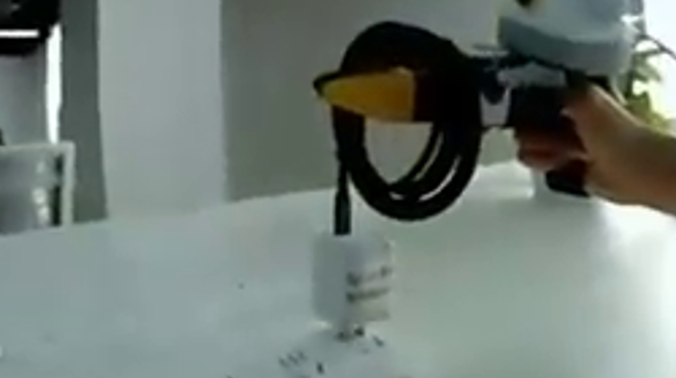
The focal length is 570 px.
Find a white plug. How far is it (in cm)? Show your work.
Position in the image: (355, 263)
Opposite edges: (354, 233), (354, 333)
Size in pixels = 333 - 233 = 100 px
Real size ≈ 5.5 cm
Depth = focal length · real size / size in pixels = 570 · 5.5 / 100 = 31.4 cm
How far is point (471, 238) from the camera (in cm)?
70.4
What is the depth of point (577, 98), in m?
0.313
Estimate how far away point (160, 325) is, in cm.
42.9
